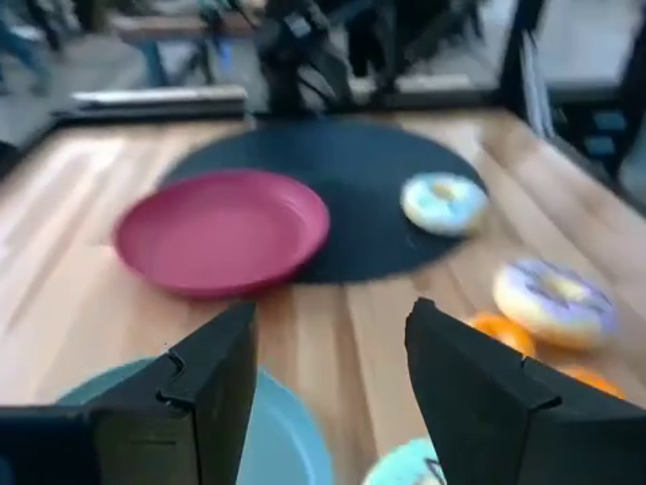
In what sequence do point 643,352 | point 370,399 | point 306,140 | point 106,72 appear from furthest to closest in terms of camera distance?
1. point 106,72
2. point 306,140
3. point 643,352
4. point 370,399

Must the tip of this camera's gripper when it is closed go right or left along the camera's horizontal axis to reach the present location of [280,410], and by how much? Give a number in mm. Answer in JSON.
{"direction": "left", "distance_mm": 30}

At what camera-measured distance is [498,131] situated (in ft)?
2.108

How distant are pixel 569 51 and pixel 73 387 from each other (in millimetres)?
841

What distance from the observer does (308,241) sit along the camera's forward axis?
0.395 meters

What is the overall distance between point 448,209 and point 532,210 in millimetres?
110

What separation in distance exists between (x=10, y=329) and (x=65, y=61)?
4.975 metres

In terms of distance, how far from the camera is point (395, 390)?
28.4 cm

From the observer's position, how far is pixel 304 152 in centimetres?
58.2

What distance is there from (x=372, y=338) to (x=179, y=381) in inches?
10.49

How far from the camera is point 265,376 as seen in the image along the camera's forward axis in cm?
27.1

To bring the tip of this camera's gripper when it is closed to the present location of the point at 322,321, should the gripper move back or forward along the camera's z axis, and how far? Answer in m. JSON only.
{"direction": "forward", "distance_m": 0.223}

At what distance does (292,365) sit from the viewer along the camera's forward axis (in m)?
0.298

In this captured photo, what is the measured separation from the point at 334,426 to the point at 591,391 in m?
0.218

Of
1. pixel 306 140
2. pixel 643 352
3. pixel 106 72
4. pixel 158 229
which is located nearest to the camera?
pixel 643 352

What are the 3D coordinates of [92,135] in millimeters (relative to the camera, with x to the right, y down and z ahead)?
(-350, -162, 640)

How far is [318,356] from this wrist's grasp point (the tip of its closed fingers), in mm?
204

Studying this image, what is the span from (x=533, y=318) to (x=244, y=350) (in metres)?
0.265

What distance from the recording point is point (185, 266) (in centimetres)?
37.7

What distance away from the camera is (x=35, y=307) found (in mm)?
339

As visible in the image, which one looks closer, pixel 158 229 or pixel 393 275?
pixel 393 275

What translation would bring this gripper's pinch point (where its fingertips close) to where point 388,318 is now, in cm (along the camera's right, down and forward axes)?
(4.5, 3.8, 22.6)

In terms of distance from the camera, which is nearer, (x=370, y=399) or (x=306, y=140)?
(x=370, y=399)

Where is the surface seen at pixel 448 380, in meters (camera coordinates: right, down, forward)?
(0.024, 0.026, 0.083)

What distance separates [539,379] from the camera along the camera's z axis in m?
0.068

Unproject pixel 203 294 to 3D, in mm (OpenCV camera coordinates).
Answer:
(-93, 40, 334)
